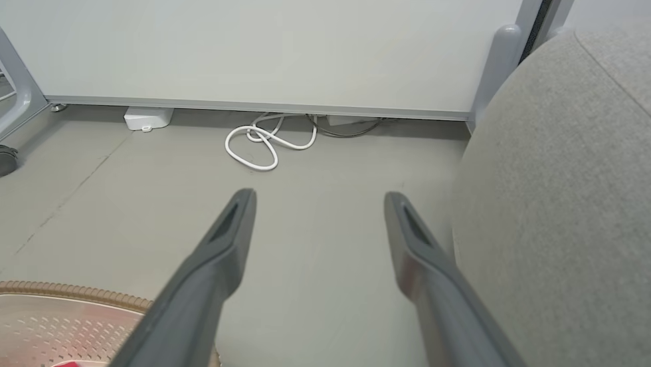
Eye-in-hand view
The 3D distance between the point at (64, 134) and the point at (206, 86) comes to 38.8 centimetres.
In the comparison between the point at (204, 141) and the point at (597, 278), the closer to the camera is the point at (597, 278).
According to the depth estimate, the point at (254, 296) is 44.9 centimetres from the camera.
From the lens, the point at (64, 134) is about 73.0 centimetres away.
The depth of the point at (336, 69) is 58.7 centimetres.
